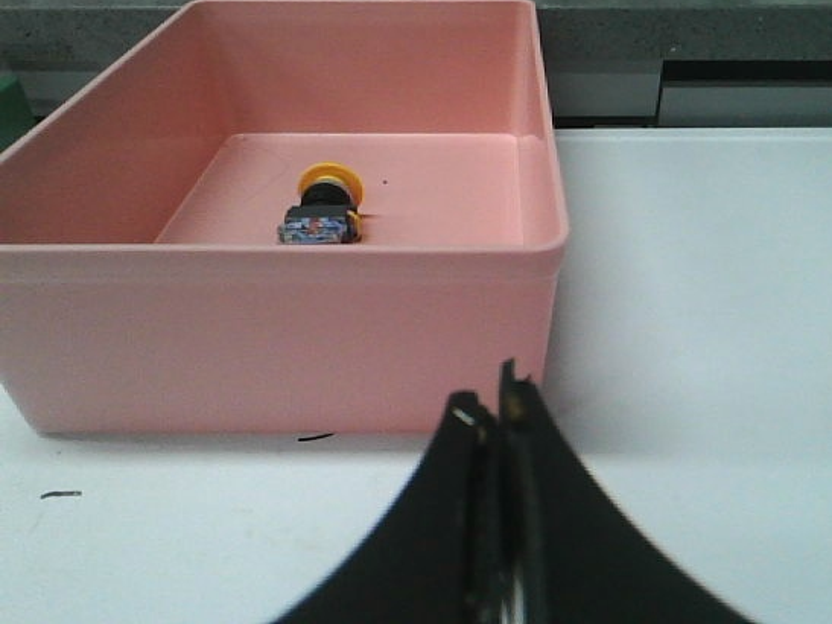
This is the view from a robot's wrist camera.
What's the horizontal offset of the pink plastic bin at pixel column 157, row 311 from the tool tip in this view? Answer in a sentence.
Centering the tool tip on the pink plastic bin calls for a sideways translation of 12.4 centimeters to the left.
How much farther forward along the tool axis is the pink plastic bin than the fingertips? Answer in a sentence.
The approach depth from the fingertips to the pink plastic bin is about 15.3 centimeters.
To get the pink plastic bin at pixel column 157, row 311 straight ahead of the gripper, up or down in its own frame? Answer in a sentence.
In the tool frame, pointing straight at the pink plastic bin at pixel column 157, row 311 requires the gripper to move down.
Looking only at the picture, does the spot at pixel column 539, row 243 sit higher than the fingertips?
Yes.
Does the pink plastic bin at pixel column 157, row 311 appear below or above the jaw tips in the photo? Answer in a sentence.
The pink plastic bin at pixel column 157, row 311 appears above the jaw tips in the photo.
